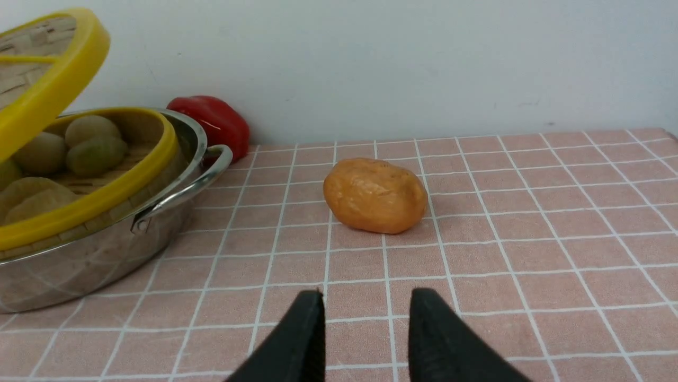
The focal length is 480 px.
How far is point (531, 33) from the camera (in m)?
0.500
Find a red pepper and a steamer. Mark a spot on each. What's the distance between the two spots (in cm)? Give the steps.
Red pepper: pixel (214, 122), depth ≈ 51.9 cm
Steamer: pixel (114, 186), depth ≈ 35.7 cm
Offset across the image ≈ 7.9 cm
Depth offset = 51.9 − 35.7 = 16.2 cm
Distance = √(offset across the image² + depth offset²) = √(7.9² + 16.2²) = 18.0 cm
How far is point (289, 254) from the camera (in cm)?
40.6
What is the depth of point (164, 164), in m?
0.398
